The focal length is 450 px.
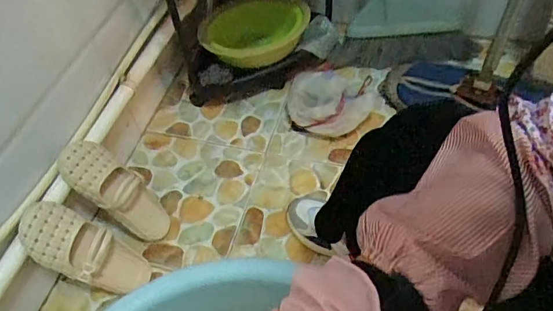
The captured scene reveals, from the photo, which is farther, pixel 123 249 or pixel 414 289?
pixel 123 249

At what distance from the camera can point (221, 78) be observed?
0.971 meters

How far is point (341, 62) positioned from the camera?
1.027m

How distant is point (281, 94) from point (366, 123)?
0.687 ft

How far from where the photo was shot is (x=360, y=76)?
103.3 centimetres

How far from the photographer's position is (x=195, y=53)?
36.25 inches

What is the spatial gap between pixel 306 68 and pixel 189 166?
34.2 cm

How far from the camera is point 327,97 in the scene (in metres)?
0.934

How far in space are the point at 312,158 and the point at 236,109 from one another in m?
0.210

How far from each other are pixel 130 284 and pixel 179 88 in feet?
1.538

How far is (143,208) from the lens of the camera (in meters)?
0.837

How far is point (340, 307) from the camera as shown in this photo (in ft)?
0.853

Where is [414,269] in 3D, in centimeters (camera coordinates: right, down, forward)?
(8.2, 6.8, 26.9)

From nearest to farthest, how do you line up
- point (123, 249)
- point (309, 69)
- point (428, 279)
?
1. point (428, 279)
2. point (123, 249)
3. point (309, 69)

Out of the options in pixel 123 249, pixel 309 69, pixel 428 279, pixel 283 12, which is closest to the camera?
pixel 428 279

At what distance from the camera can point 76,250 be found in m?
0.714

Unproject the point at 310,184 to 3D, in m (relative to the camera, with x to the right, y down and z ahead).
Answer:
(0.070, 0.059, 0.914)

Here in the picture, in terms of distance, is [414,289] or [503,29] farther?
[503,29]

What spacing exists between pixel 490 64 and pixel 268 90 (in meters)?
0.455

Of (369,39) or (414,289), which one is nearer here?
(414,289)

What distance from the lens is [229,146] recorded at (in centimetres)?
98.3

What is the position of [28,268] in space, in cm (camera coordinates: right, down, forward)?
(-42.8, 19.5, 78.0)

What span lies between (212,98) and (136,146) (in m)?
0.197
